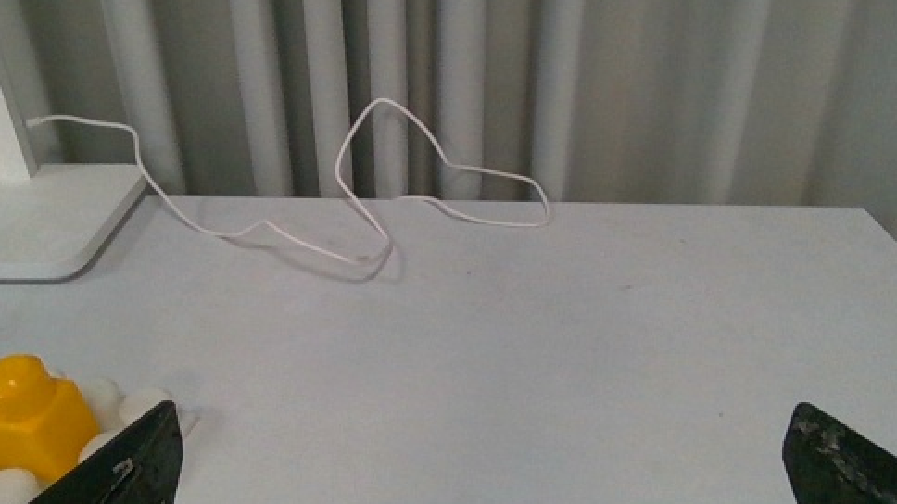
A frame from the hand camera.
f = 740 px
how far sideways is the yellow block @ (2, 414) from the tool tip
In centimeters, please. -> Best guess: 17.8 cm left.
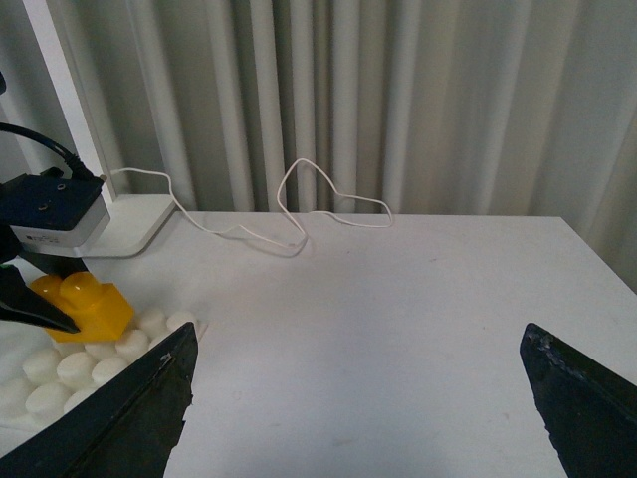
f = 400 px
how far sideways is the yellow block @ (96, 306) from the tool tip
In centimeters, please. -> Best guess: 17.9 cm left.
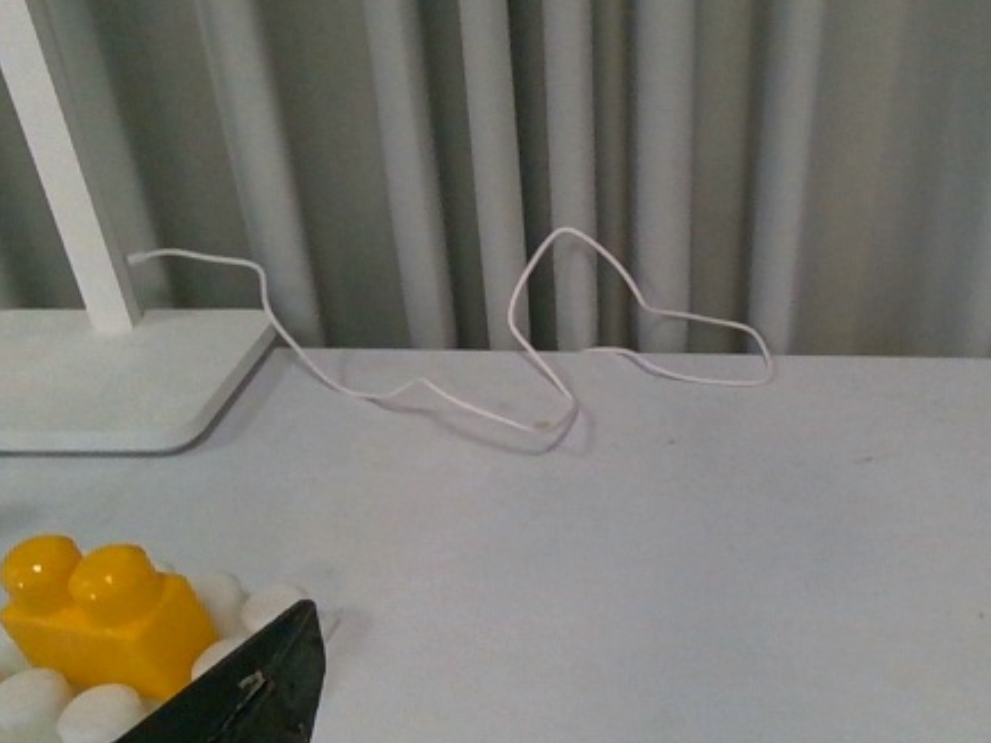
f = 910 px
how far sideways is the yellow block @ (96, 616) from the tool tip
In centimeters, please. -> Best guess: 18.1 cm left.
